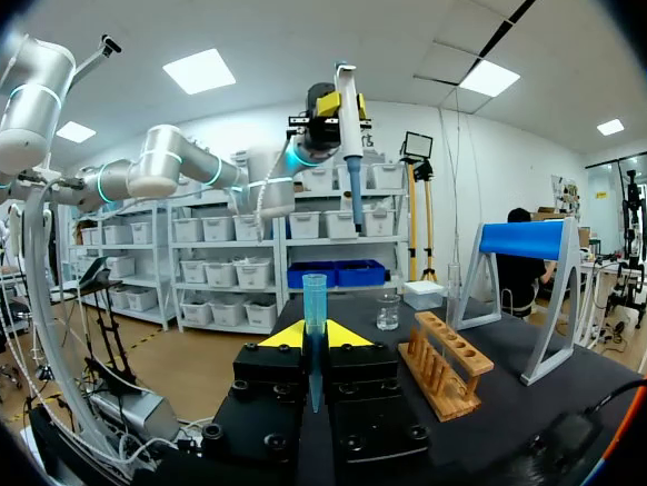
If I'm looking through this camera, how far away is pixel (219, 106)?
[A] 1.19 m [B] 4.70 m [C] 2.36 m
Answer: C
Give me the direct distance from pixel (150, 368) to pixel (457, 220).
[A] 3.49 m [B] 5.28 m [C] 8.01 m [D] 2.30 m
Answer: A
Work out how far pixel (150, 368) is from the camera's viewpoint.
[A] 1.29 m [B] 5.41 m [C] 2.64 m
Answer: A
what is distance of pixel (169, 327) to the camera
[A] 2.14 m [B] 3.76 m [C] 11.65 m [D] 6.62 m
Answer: A
